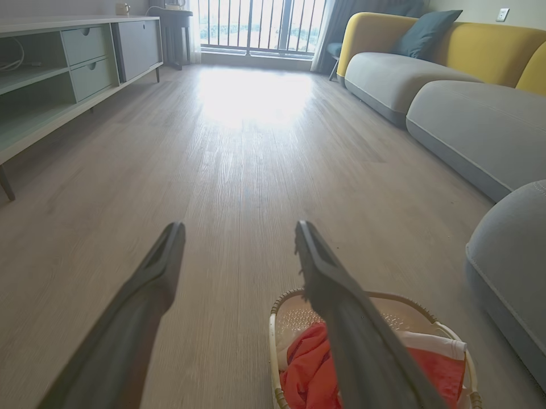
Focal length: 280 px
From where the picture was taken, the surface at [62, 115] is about 1044mm away.
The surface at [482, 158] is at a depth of 1180mm.
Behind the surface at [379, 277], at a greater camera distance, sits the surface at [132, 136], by 583mm.
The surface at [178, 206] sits 936mm from the camera.
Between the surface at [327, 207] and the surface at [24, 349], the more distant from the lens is the surface at [327, 207].
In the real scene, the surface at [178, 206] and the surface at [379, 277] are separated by 660mm, point to point.
